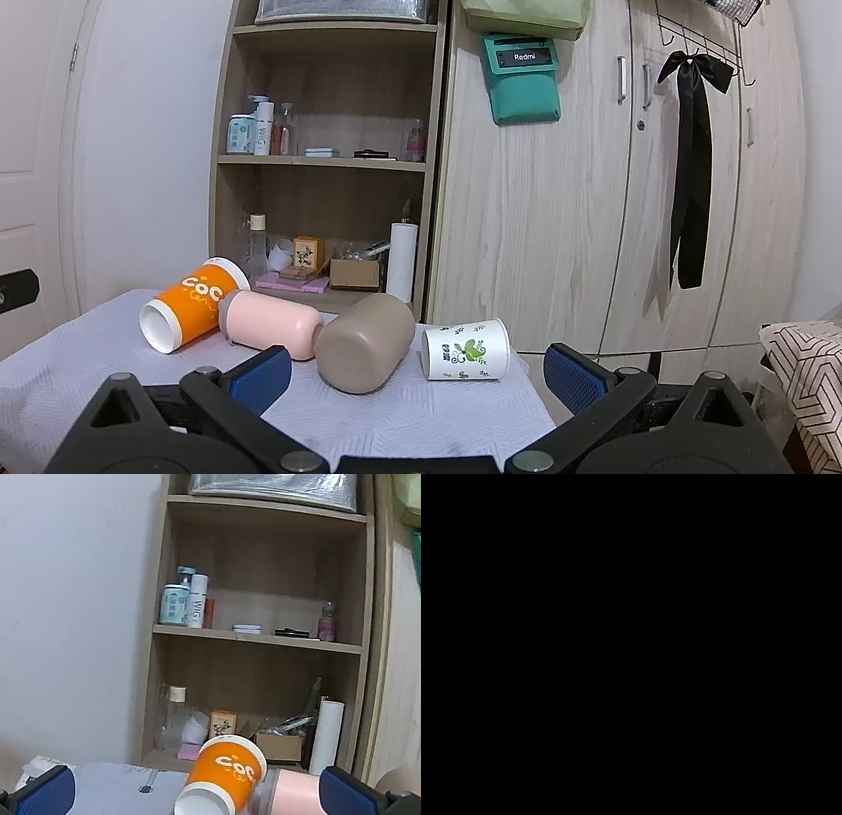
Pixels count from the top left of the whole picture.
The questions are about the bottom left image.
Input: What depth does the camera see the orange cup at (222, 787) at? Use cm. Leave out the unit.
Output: 37.1
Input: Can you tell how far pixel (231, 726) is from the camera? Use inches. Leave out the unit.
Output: 40.3
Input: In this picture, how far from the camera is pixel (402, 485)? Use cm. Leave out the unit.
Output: 68.8
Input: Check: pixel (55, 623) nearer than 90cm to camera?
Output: no
